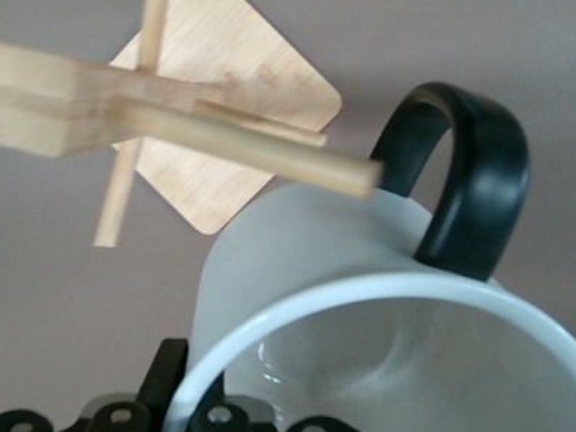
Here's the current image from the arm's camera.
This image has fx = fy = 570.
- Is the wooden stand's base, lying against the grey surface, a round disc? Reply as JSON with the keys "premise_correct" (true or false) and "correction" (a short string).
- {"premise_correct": false, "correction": "The base is a square with rounded corners, not a round disc."}
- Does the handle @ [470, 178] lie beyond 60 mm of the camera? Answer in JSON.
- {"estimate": true}
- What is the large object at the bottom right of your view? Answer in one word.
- Mug
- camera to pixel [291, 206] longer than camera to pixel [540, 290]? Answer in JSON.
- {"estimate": false}
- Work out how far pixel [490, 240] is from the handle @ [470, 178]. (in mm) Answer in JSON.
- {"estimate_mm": 13}
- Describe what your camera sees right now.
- A wooden rack with peg-like arms stands on a plain grey surface, seen from above in the upper left. In front of it is a white mug with a dark handle, its open rim facing the camera. Black gripper parts with screws show along the bottom edge, with one finger at the mug's rim.
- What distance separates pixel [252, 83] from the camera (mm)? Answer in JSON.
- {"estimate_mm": 451}
